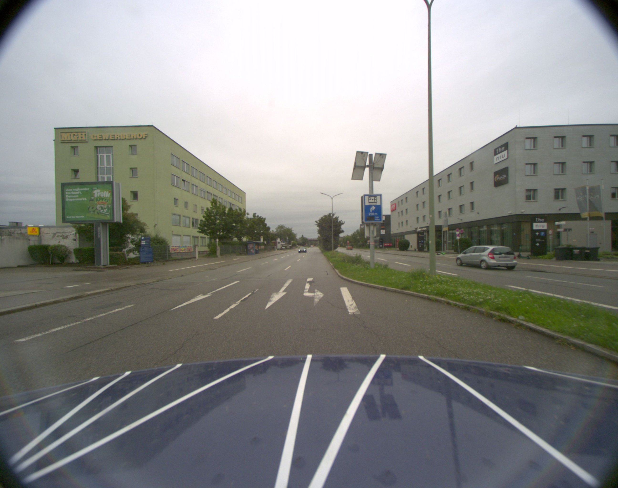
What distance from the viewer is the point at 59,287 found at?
9.64m

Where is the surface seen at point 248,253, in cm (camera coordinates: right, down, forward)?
(-1186, 138, 4141)

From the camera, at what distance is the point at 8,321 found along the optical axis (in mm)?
5716

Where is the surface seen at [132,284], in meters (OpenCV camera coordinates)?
(-8.99, 1.93, 10.97)

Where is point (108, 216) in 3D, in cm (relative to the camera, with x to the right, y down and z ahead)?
(-1379, -205, 1481)

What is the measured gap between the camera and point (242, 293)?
808cm

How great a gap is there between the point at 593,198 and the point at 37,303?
38119 millimetres

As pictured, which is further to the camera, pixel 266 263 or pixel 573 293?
pixel 266 263

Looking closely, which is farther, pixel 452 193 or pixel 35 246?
pixel 452 193

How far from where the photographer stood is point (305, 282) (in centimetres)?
968

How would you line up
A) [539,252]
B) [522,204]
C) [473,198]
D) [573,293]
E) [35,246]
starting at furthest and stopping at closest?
[473,198]
[522,204]
[539,252]
[35,246]
[573,293]

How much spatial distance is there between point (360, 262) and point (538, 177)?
28.8 metres

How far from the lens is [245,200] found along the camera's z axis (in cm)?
7018

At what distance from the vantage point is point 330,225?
43.7m

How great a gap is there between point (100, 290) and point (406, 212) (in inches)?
2439

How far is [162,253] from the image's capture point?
18.9 metres

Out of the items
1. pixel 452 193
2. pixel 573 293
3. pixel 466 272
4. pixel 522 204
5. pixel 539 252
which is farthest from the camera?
pixel 452 193

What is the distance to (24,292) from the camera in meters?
8.55

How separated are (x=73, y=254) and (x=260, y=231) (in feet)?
98.9

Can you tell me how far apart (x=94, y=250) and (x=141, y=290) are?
11806 mm

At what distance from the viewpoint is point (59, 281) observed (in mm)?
10907

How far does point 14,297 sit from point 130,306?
17.2 feet

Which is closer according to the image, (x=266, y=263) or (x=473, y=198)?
(x=266, y=263)
